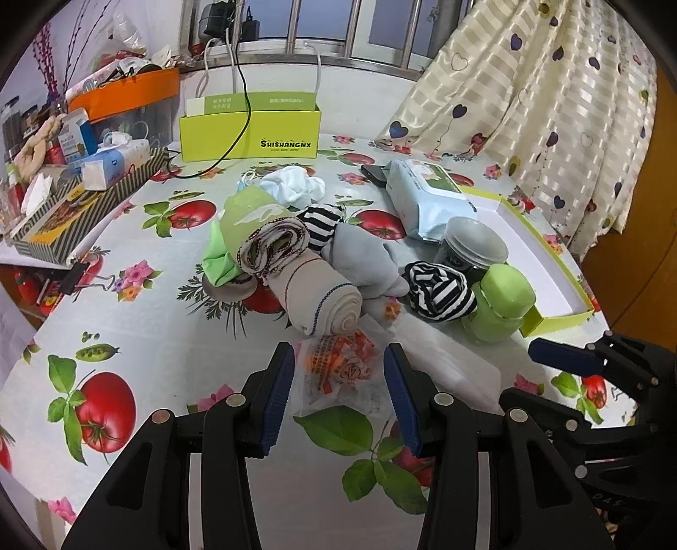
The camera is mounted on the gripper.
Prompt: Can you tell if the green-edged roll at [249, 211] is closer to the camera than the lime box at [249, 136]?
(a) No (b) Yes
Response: (b)

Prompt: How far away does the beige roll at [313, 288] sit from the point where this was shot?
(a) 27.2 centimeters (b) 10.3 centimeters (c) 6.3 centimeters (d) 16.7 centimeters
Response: (d)

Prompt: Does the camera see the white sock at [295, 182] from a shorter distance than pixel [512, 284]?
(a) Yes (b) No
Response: (b)

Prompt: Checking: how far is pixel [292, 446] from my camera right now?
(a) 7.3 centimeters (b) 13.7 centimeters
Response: (b)

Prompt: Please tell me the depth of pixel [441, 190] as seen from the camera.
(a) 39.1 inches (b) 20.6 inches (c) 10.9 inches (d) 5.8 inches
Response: (c)

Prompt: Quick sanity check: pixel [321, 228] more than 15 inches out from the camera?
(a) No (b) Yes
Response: (a)

